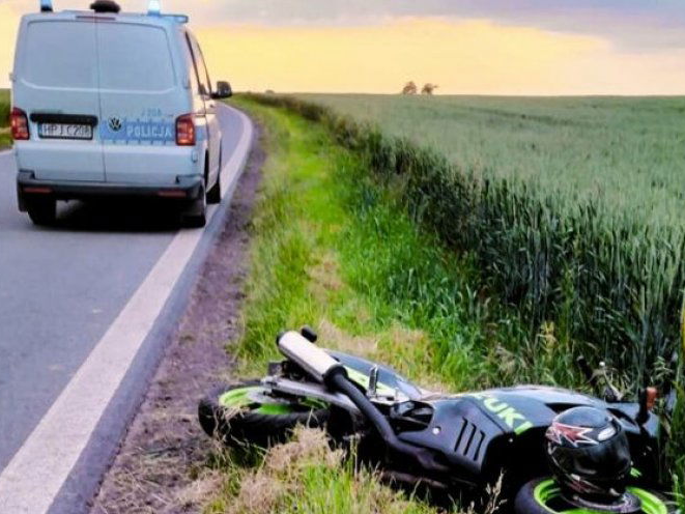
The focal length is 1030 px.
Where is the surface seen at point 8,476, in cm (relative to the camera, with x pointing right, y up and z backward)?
(-145, -95, -457)

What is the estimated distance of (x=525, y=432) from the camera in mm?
3367

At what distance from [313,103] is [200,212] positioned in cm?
2972

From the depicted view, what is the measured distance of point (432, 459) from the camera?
3584mm

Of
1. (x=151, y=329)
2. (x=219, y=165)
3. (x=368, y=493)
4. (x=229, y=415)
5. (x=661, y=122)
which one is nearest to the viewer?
(x=368, y=493)

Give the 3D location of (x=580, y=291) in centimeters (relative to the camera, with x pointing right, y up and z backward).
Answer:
(132, -19, -564)

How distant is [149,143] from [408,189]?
291cm

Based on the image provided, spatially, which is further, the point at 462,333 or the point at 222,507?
the point at 462,333

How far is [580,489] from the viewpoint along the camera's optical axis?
10.1 ft

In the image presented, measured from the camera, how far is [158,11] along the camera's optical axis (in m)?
12.0

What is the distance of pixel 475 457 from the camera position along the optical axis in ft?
11.2

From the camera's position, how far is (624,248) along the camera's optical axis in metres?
5.01

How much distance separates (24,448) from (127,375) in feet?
3.79

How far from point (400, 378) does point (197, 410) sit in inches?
57.3

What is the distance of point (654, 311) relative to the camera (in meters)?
4.55

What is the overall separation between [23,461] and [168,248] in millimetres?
5796

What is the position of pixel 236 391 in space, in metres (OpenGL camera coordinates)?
(-0.49, -0.62, -4.83)

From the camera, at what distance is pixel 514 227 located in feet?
21.9

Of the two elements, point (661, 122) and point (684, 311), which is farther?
point (661, 122)

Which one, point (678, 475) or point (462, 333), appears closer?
point (678, 475)

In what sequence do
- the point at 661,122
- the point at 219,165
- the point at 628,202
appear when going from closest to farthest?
the point at 628,202 → the point at 219,165 → the point at 661,122

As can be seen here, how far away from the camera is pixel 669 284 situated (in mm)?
4413

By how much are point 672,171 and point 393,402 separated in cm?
640
